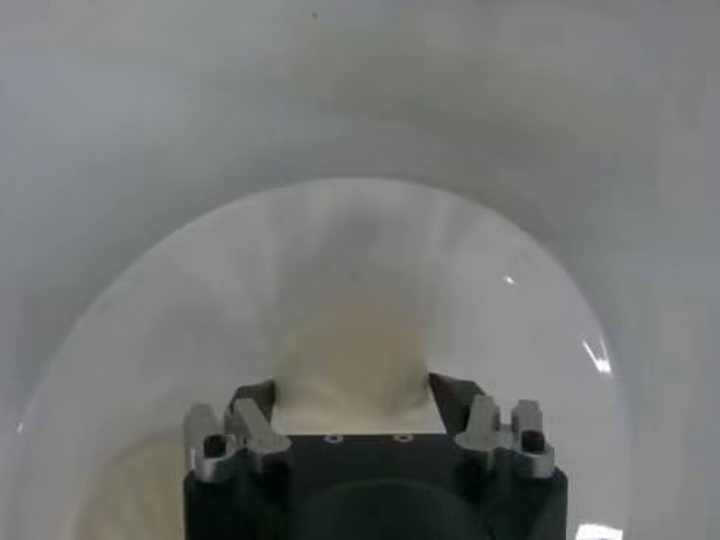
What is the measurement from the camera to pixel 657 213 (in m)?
0.306

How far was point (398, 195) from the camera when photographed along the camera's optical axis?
0.227 metres

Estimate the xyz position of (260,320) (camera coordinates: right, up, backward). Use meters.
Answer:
(-0.049, -0.024, -0.232)

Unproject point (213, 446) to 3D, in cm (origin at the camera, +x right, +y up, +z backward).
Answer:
(-4.7, -5.7, -15.2)

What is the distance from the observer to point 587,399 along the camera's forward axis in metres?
0.274

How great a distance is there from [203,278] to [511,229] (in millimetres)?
149

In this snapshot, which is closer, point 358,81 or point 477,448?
point 477,448

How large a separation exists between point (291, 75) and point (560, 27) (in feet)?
0.523

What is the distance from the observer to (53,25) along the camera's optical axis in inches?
8.20

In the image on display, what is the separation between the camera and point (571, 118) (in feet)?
0.936

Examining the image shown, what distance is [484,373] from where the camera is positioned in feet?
0.882

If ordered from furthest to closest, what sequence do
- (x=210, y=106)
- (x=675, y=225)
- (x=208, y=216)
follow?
1. (x=675, y=225)
2. (x=210, y=106)
3. (x=208, y=216)

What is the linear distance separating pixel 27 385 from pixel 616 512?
1.068 ft

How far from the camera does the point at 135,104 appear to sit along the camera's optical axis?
21.9cm

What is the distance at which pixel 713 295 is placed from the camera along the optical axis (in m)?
0.321

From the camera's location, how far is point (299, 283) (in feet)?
0.769

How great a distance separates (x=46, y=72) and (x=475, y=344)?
24.7 cm

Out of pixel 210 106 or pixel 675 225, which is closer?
pixel 210 106

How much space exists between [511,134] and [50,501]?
291 millimetres

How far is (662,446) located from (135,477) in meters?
0.314

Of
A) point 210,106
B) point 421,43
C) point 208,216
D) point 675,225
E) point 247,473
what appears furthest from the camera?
point 675,225

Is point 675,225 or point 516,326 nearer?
point 516,326

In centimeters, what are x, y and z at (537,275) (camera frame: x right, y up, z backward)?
(9.1, -0.3, -25.3)
